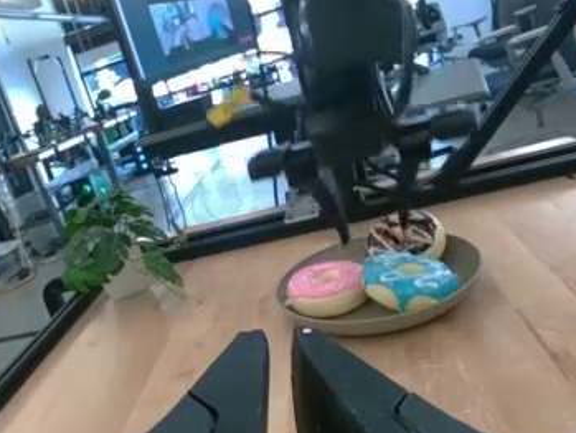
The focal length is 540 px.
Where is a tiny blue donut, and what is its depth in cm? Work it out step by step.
Position in the image: (411, 281)
Endpoints: (364, 274), (452, 292)
Apparent size = √((452 − 364)² + (292 − 274)²) = 90 px
Actual size ≈ 7.5 cm
Distance from the camera = focal length × actual size / apparent size = 540 × 7.5 / 90 = 45.0 cm
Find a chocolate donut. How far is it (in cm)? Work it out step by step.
Position in the image: (423, 242)
Endpoints: (371, 231), (445, 235)
Apparent size = √((445 − 371)² + (235 − 231)²) = 74 px
Actual size ≈ 7.5 cm
Distance from the camera = focal length × actual size / apparent size = 540 × 7.5 / 74 = 54.7 cm
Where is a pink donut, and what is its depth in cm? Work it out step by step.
Position in the image: (324, 290)
Endpoints: (288, 294), (362, 285)
Apparent size = √((362 − 288)² + (294 − 285)²) = 75 px
Actual size ≈ 7.0 cm
Distance from the camera = focal length × actual size / apparent size = 540 × 7.0 / 75 = 50.4 cm
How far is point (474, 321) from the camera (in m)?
0.435
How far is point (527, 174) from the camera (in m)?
0.697
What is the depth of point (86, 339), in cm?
64.1
